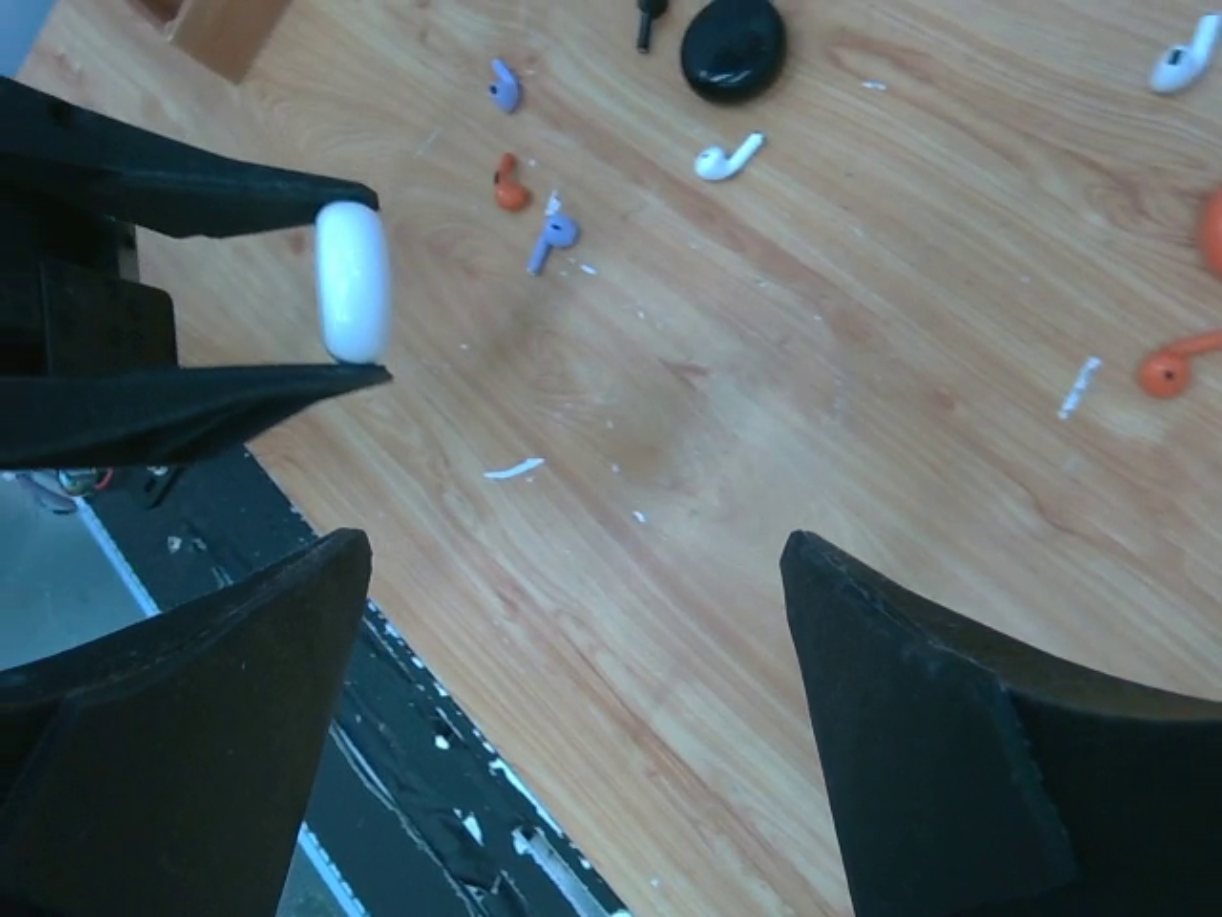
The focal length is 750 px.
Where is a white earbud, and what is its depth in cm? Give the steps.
Pixel: (715, 167)
Edges: (695, 170), (756, 150)
Size in the image = √((756 − 695)² + (170 − 150)²) = 64 px
Physical size ≈ 2.9 cm
Depth = focal length × physical size / size in the image = 750 × 2.9 / 64 = 34.0 cm
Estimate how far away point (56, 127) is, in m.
0.187
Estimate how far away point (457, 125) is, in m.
0.410
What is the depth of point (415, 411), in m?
0.404
